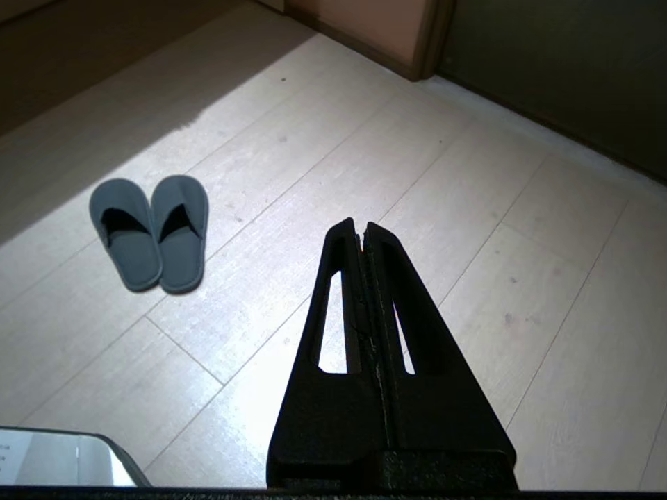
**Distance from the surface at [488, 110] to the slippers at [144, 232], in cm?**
87.1

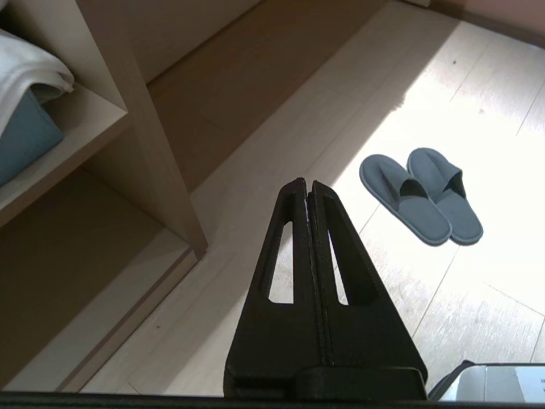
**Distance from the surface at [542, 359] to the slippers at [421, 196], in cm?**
39.1

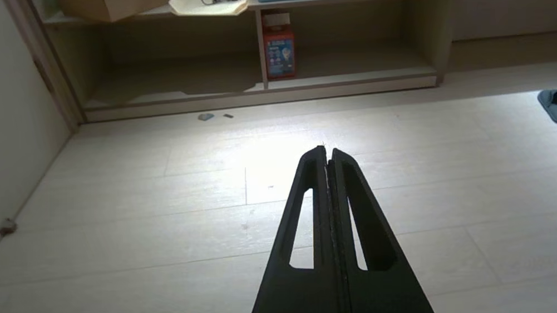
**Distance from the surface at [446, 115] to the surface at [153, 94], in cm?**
124.3

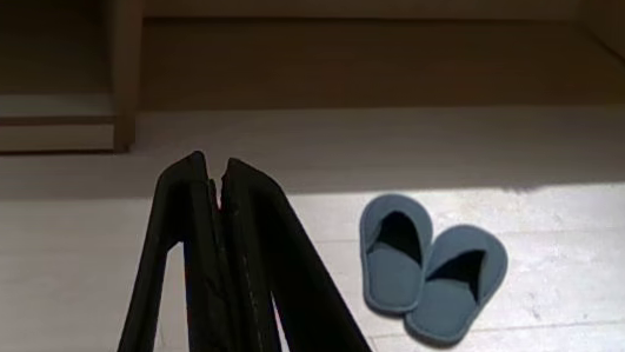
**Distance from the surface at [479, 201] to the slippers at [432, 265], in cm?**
23.6

